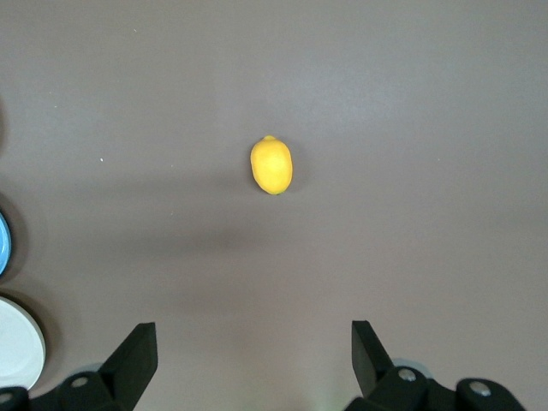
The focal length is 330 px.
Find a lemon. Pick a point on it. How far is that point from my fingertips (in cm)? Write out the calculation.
Where the fingertips would meet: pixel (254, 327), depth ≈ 16.4 cm
Lemon: pixel (271, 164), depth ≈ 49.2 cm
Ahead = object depth − fingertip depth = 49.2 − 16.4 = 32.8 cm
Right of the fingertips ≈ 0.4 cm
Down from the fingertips ≈ -12.2 cm
Straight-line distance = √(ahead² + right² + down²) = √(32.8² + 0.4² + (-12.2)²) = 35.0 cm
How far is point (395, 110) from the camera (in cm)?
52.3
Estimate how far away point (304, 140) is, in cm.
53.7
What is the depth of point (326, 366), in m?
0.63
